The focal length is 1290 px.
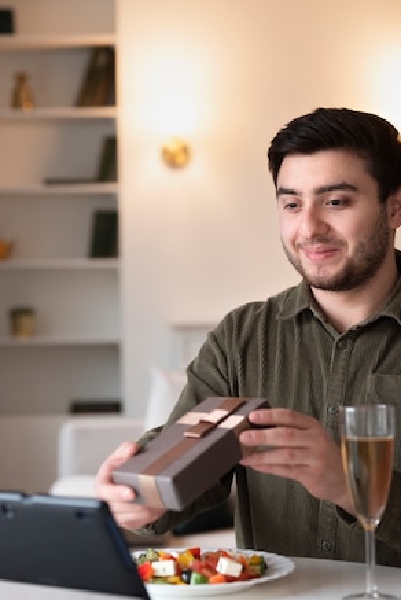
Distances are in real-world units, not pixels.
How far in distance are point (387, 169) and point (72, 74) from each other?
4.29m

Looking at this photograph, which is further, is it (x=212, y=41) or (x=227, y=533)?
(x=212, y=41)

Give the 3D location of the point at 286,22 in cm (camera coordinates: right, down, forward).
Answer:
(39, -125, 583)

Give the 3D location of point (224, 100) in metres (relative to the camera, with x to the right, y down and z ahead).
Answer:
(0.11, -0.90, 5.83)

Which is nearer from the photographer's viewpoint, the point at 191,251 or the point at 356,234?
the point at 356,234

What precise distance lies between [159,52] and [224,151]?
530mm

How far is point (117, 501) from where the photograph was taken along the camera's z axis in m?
1.53

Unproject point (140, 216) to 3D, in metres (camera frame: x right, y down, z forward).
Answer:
(-0.27, -0.38, 5.83)

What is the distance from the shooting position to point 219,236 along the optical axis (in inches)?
231

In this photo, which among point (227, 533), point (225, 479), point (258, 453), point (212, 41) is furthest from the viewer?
point (212, 41)

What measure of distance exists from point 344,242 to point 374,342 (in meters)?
0.16

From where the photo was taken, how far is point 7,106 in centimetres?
606

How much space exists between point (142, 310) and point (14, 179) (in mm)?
887

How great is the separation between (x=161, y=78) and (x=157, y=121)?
192 millimetres

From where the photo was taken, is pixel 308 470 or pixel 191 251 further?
pixel 191 251

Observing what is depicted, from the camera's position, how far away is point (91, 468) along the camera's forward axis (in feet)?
16.3

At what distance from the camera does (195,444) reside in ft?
4.63

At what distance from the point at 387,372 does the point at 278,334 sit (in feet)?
0.67

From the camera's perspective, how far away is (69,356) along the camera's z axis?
6108 millimetres

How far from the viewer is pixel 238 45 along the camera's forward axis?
229 inches

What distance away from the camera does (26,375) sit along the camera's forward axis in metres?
6.09

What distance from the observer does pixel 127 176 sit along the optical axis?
5802mm

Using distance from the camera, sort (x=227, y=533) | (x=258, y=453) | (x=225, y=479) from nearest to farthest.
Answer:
(x=258, y=453) < (x=225, y=479) < (x=227, y=533)
